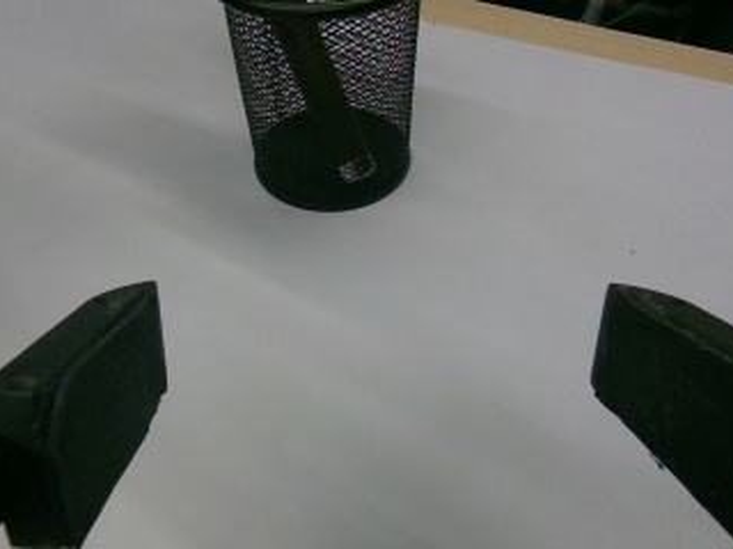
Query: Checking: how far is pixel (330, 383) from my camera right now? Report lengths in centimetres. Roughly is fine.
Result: 19 centimetres.
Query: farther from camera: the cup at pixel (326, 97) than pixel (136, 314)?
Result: Yes.
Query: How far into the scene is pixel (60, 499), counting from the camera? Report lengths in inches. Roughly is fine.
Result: 2 inches.
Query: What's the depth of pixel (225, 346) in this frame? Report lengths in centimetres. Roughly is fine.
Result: 20 centimetres.
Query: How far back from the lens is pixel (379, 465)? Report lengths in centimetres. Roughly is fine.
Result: 17 centimetres.
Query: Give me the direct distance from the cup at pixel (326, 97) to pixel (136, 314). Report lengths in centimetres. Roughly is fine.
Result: 14 centimetres.
